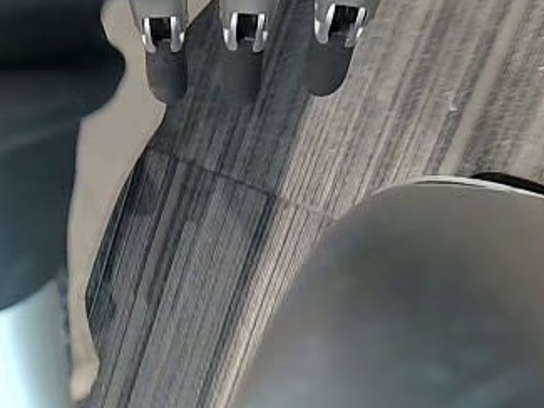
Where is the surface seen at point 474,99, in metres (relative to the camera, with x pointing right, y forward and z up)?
(0.233, 0.634, 0.123)

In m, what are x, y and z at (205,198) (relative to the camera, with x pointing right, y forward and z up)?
(-0.099, 0.738, 0.009)

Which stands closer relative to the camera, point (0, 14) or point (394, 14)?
point (0, 14)

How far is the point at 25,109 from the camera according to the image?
0.054 m

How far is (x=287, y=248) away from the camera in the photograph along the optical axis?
0.713 meters

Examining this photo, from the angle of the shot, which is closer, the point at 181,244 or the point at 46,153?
the point at 46,153

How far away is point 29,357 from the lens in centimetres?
8.5

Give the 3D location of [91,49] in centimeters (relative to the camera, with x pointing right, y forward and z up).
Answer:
(-2.2, 5.8, 1.9)

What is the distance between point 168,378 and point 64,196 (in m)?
0.773

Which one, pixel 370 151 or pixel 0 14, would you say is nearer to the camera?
pixel 0 14

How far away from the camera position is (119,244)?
787 mm

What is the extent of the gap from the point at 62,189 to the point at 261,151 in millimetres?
637

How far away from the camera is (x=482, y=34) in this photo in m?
0.623

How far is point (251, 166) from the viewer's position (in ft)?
2.341

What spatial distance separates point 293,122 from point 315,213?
12.5 cm

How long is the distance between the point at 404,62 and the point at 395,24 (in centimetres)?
4.8

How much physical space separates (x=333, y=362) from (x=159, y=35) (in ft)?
0.381

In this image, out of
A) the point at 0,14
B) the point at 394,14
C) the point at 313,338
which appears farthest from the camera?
the point at 394,14

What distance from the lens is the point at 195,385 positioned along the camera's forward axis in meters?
0.775

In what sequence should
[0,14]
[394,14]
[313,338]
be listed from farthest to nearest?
[394,14] → [313,338] → [0,14]

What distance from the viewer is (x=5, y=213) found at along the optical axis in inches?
2.40

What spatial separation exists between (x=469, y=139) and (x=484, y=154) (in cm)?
2.4

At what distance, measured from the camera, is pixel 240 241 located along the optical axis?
28.73 inches
